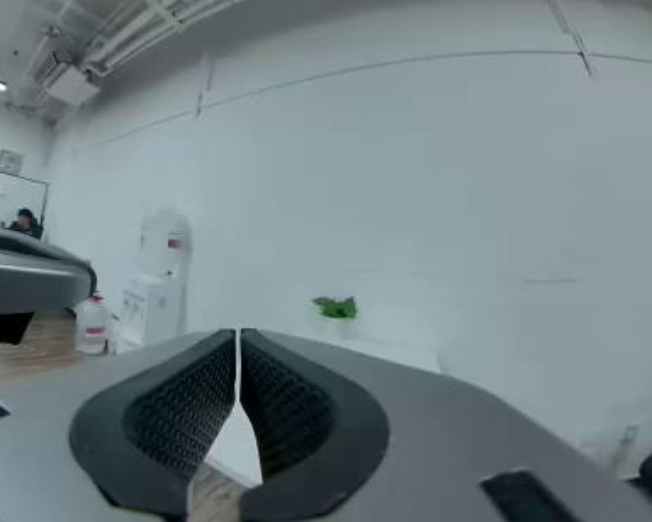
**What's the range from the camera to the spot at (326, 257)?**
The depth is 1.26 m.

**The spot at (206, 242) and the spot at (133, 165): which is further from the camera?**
The spot at (133, 165) is deeper.

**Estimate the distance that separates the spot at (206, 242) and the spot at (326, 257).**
About 0.76 m apart.

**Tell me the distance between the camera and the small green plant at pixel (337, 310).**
1.16 m, roughly.

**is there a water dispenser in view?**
Yes, against the wall on the left.

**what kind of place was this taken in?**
It's an indoor room with white walls, a wood-look floor and exposed ceiling pipes.

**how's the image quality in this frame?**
It's bright but a bit soft and hazy, with wide-angle distortion.

